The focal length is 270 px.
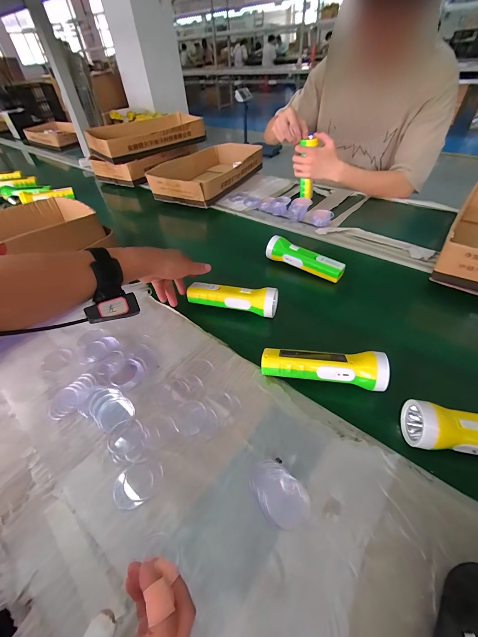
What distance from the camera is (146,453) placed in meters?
0.330

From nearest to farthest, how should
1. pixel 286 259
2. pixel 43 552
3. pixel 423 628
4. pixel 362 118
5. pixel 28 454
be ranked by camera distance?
pixel 423 628
pixel 43 552
pixel 28 454
pixel 286 259
pixel 362 118

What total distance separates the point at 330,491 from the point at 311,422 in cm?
7.7

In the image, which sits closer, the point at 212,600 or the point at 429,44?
the point at 212,600

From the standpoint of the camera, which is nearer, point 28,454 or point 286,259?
point 28,454

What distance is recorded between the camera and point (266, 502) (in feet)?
0.936

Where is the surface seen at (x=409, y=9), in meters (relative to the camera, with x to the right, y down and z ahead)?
(0.393, -0.713, 0.624)

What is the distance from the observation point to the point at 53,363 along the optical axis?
437 mm

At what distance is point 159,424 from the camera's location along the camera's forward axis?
354 mm

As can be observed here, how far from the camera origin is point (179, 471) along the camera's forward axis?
0.315 m

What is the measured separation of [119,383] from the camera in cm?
38.6

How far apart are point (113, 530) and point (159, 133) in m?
1.101

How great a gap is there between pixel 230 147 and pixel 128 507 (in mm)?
1146

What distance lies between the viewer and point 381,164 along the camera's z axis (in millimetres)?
841

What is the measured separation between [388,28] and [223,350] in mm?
889

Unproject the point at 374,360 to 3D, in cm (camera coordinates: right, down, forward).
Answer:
(17.9, 5.6, 35.8)

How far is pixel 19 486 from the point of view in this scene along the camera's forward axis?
0.313 meters

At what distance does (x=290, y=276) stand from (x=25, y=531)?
566mm

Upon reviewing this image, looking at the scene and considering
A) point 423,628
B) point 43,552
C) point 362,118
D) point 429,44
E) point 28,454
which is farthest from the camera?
point 362,118

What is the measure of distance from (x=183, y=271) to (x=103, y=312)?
14.4 centimetres

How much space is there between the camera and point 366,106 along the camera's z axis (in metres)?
0.814

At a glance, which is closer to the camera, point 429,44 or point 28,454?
point 28,454

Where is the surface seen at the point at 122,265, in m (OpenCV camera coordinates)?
(-0.170, -0.077, 0.394)
